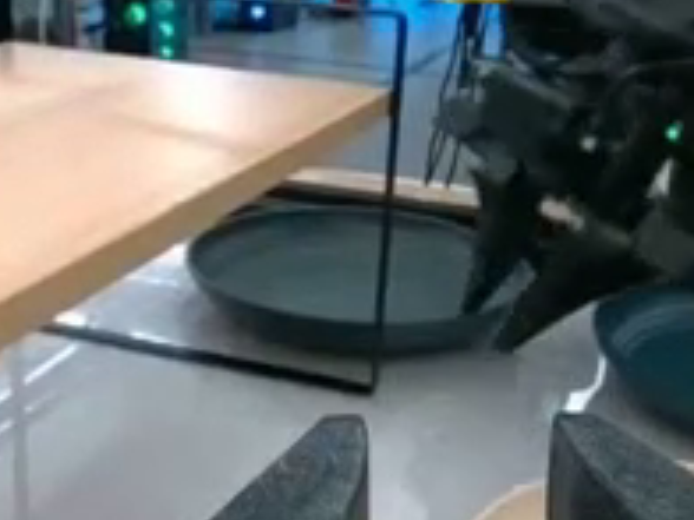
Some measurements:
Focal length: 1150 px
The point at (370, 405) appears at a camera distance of 0.545 meters.
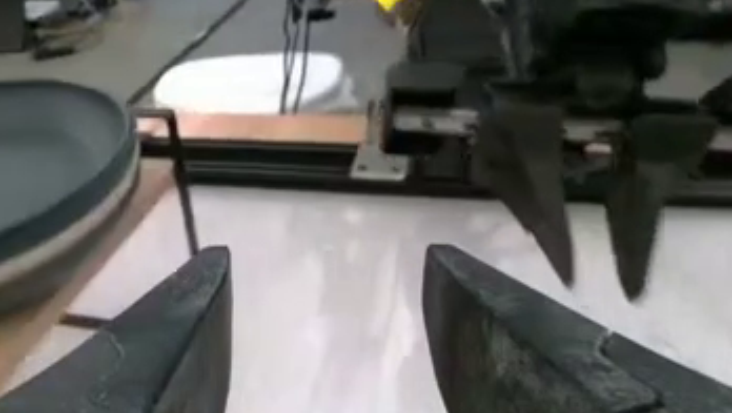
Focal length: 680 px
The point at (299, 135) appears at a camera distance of 0.736 meters.
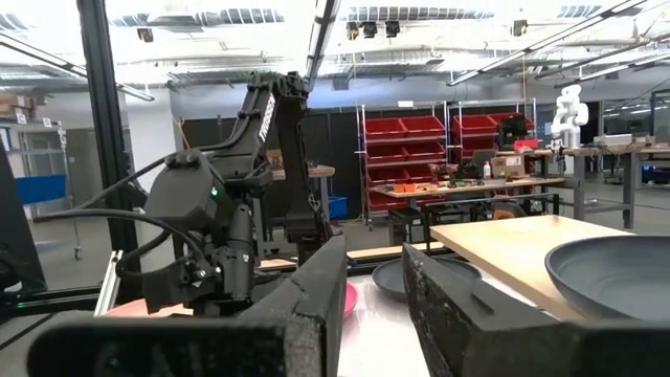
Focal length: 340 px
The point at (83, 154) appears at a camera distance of 3.954 meters.
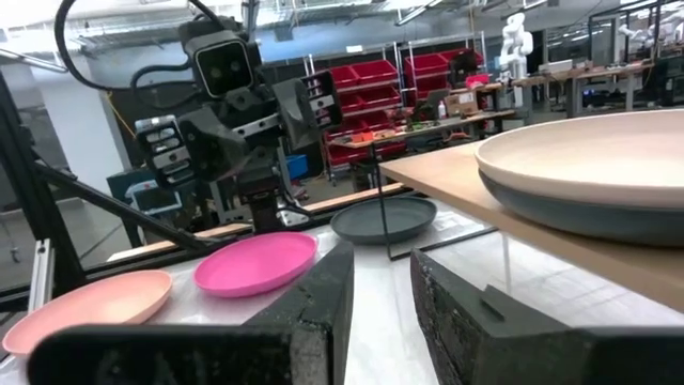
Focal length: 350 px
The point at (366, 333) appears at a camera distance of 0.371 meters.
